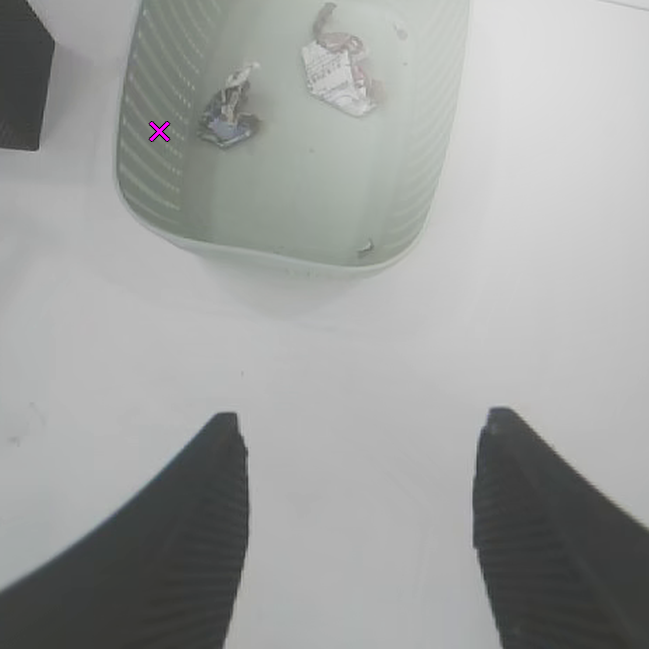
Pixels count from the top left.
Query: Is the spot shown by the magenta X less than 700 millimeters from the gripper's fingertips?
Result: yes
